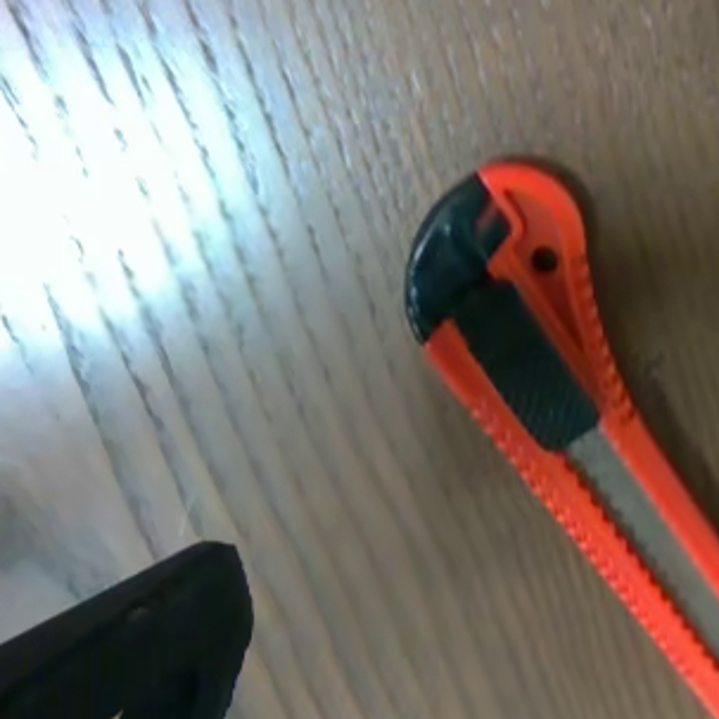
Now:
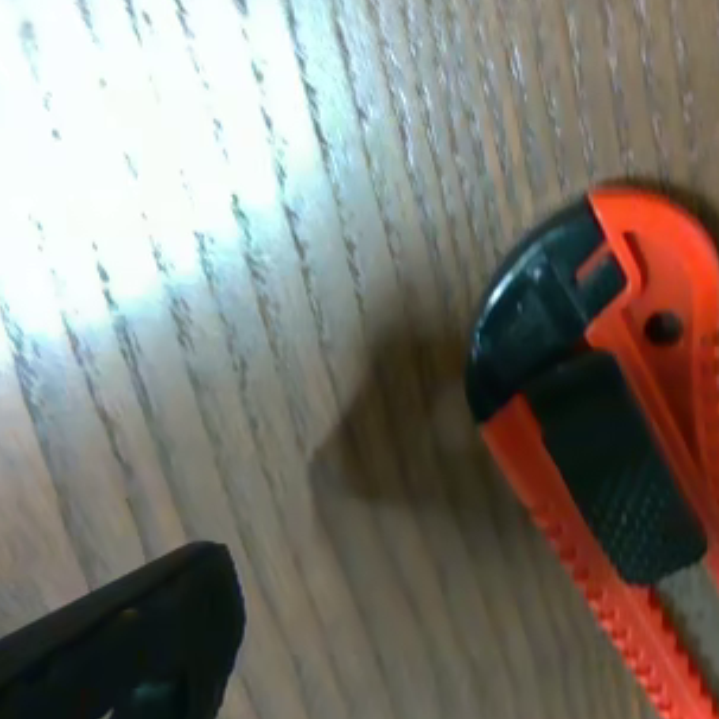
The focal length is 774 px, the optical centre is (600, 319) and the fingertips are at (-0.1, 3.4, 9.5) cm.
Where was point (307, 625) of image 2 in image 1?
[311, 534]
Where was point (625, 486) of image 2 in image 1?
[531, 375]
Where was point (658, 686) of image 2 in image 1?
[584, 536]
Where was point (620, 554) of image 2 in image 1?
[536, 428]
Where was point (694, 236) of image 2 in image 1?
[555, 189]
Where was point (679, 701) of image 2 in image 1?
[602, 546]
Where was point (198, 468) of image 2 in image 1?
[213, 416]
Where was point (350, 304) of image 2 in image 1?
[315, 274]
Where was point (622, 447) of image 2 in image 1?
[525, 345]
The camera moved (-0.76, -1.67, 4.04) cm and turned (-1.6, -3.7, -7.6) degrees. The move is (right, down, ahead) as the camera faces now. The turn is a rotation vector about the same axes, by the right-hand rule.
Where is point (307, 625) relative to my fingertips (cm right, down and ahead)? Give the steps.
Same point in image 1: (311, 534)
Lens distortion: small
With the camera's turn undone = (311, 534) rotated by (1.6, 3.7, 7.6) degrees = (345, 471)
Shift in y = 471 - 625 = -154 px
Pixels from centre = 471 - 319 = 152 px
Depth = (focal length · move down - pixels from centre · move ahead) / shift = (774 · (-1.67) - 152 · 4.04) / (-154) = (-1292.58 - 614.08) / (-154) = -1906.66 / (-154) = 12.4 cm
Right of the camera = (x - centre x) · depth / focal length = (307 - 600) · 12.4 / 774 = -4.7 cm
Down from the camera = (y - centre y) · depth / focal length = (625 - 319) · 12.4 / 774 = 4.9 cm
Offset = (right, down, depth) - fingertips = (-4.7, 4.9, 12.4) - (-0.1, 3.4, 9.5) = (-4.6, 1.5, 2.9) cm
Would closing now pinch that exact spot? no
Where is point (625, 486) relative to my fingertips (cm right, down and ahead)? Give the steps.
Same point in image 1: (531, 375)
Lens distortion: small
With the camera's turn undone = (531, 375) rotated by (1.6, 3.7, 7.6) degrees = (576, 347)
Shift in y = 347 - 486 = -139 px
Pixels from centre = 347 - 319 = 28 px
Depth = (focal length · move down - pixels from centre · move ahead) / shift = (774 · (-1.67) - 28 · 4.04) / (-139) = (-1292.58 - 113.12) / (-139) = -1405.7 / (-139) = 10.1 cm
Right of the camera = (x - centre x) · depth / focal length = (625 - 600) · 10.1 / 774 = 0.3 cm
Down from the camera = (y - centre y) · depth / focal length = (486 - 319) · 10.1 / 774 = 2.2 cm
Offset = (right, down, depth) - fingertips = (0.3, 2.2, 10.1) - (-0.1, 3.4, 9.5) = (0.4, -1.2, 0.6) cm
Would closing now pinch that exact spot? maybe
